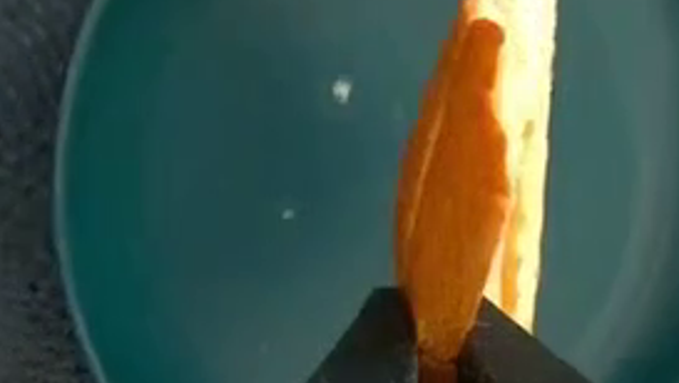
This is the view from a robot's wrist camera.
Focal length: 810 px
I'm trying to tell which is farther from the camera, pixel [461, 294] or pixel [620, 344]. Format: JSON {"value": "pixel [620, 344]"}
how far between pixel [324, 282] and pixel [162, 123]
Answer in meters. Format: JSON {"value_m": 0.057}
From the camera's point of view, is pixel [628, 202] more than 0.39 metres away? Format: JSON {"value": false}
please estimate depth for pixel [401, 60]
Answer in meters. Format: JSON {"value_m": 0.208}
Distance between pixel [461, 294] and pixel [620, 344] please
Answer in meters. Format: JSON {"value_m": 0.178}
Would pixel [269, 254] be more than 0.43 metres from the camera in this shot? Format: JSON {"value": false}
